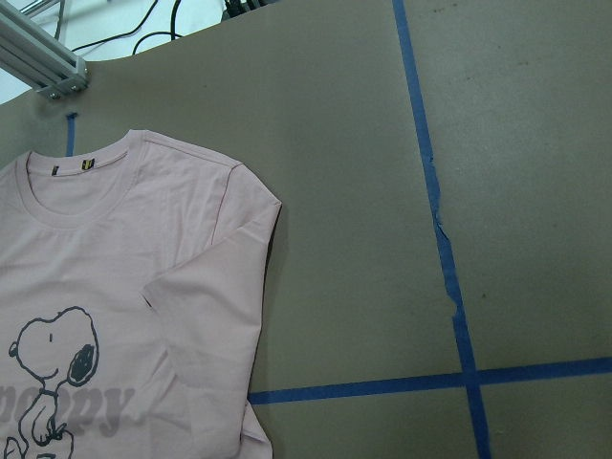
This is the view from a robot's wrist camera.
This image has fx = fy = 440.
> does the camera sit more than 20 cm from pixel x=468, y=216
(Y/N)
Y
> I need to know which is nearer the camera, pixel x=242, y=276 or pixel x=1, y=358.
pixel x=242, y=276
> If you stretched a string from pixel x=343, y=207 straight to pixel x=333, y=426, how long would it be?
18.0 cm
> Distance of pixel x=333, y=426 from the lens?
34.4 cm
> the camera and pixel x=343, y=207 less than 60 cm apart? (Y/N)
Y
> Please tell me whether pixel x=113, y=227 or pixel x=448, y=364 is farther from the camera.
pixel x=113, y=227
